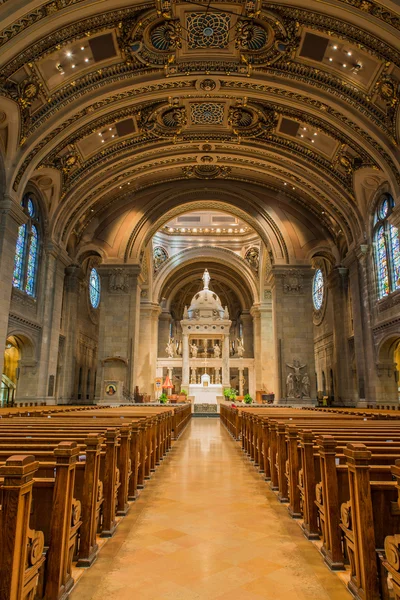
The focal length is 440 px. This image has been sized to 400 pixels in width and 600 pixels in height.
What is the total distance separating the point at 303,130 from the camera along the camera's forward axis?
20.1 m

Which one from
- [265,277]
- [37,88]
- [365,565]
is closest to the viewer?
[365,565]

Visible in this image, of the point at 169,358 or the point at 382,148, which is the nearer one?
the point at 382,148

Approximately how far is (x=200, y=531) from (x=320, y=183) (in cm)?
2048

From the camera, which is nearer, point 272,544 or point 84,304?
point 272,544

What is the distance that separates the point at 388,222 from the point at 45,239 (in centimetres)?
1534

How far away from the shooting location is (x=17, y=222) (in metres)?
16.5

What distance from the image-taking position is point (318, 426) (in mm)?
6551

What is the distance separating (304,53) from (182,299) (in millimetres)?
38314

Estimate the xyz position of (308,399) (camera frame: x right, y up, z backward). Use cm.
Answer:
(604, -554, -2469)

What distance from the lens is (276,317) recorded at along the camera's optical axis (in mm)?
26641

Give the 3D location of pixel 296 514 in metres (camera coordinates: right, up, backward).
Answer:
(1.14, -2.54, -5.25)

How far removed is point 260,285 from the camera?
125 ft

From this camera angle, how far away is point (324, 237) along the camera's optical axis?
26.4 meters

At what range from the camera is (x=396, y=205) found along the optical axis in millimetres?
16500

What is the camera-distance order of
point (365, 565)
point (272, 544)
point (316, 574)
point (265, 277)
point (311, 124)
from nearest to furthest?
point (365, 565)
point (316, 574)
point (272, 544)
point (311, 124)
point (265, 277)

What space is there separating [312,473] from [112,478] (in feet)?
6.93

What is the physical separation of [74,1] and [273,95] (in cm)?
822

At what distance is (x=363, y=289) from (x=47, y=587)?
66.3ft

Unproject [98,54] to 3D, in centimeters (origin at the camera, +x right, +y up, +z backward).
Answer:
(-357, 863, -1559)

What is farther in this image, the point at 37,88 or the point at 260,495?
the point at 37,88

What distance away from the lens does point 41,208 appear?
802 inches

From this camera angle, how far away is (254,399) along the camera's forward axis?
35.1 metres
